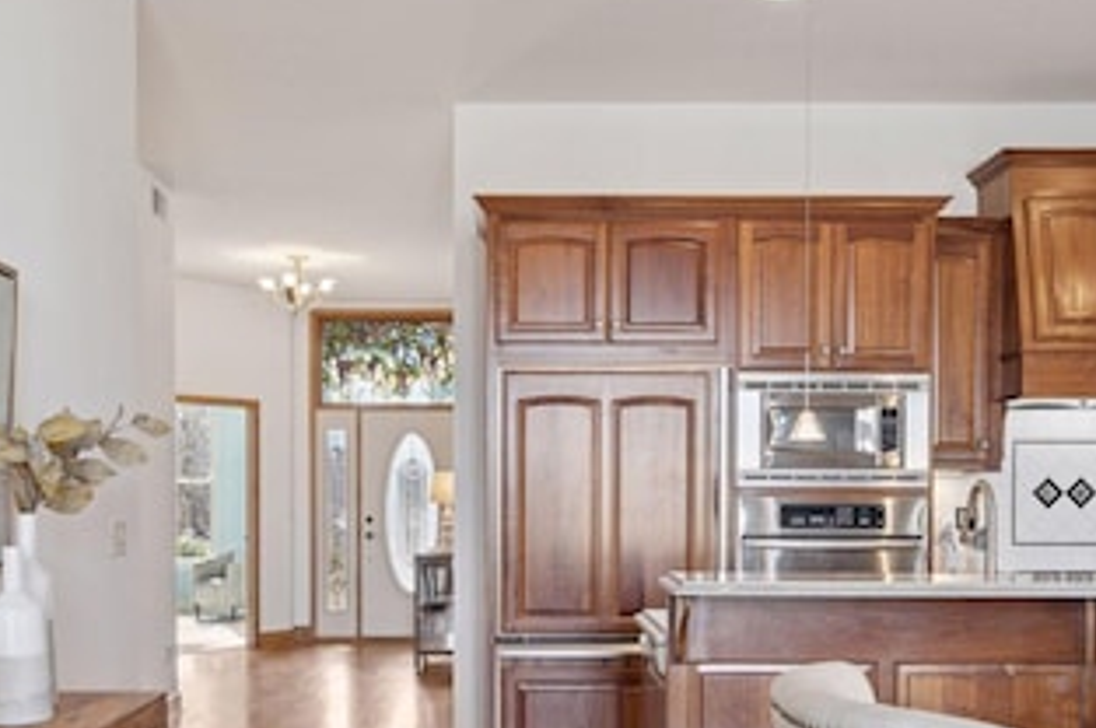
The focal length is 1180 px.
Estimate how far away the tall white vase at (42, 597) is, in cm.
247.5
